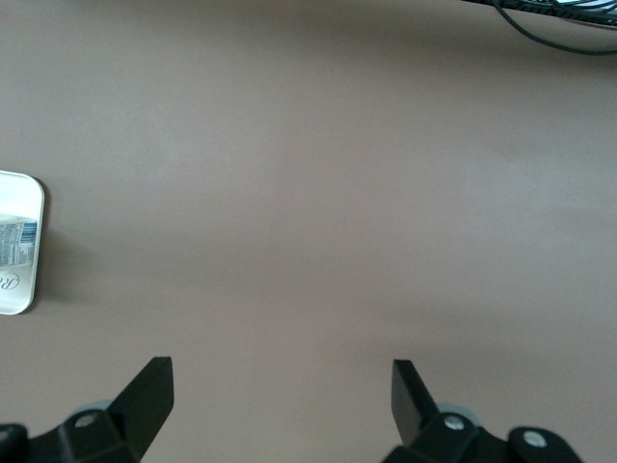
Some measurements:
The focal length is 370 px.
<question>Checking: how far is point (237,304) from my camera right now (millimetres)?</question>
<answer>The depth is 595 mm.</answer>
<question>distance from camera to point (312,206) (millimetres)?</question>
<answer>Close to 585 mm.</answer>
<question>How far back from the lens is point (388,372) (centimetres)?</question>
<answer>Looks like 60.6 cm.</answer>
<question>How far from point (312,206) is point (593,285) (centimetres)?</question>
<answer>My estimate is 47.3 cm.</answer>
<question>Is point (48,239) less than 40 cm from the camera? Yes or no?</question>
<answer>No.</answer>
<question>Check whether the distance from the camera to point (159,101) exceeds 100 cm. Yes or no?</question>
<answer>No.</answer>
